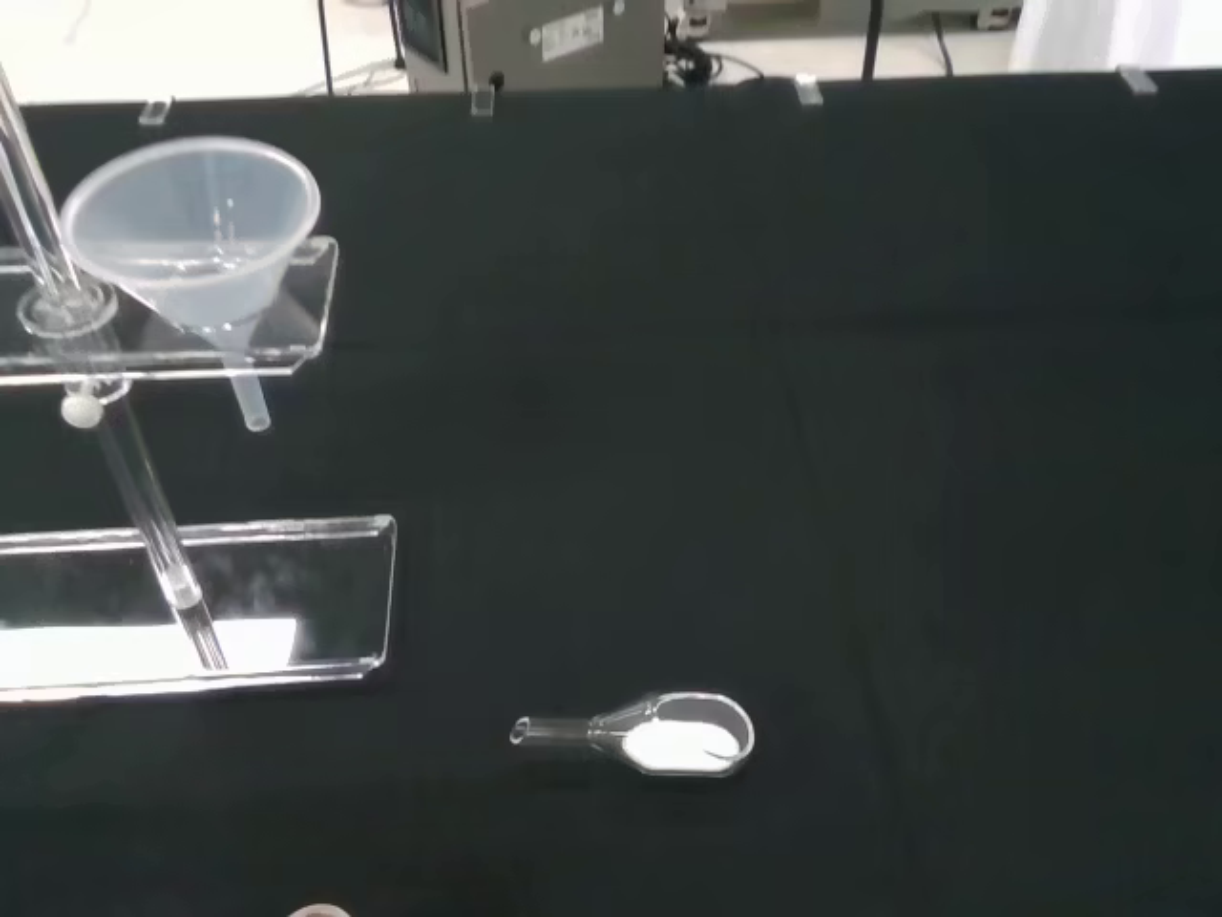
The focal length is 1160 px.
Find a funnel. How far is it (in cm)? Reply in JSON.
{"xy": [193, 224], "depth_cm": 45.7}
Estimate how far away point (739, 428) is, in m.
0.68
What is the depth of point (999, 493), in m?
0.64
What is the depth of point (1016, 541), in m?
0.61
